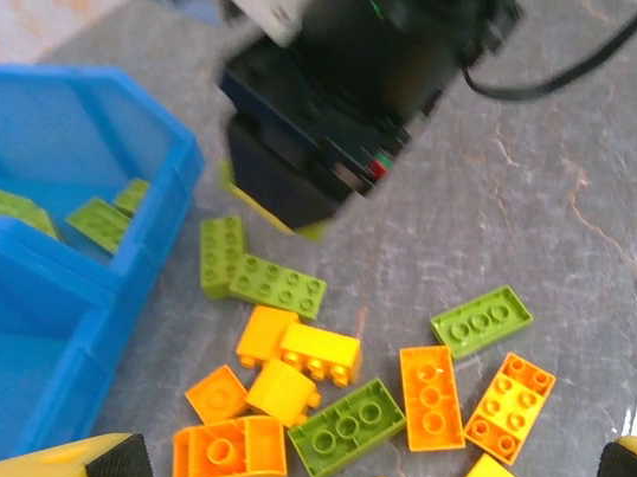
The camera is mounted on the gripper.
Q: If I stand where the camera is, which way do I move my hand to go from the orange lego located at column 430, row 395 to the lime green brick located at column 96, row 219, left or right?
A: left
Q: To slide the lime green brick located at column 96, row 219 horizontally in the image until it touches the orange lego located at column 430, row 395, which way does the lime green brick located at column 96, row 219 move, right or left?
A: right
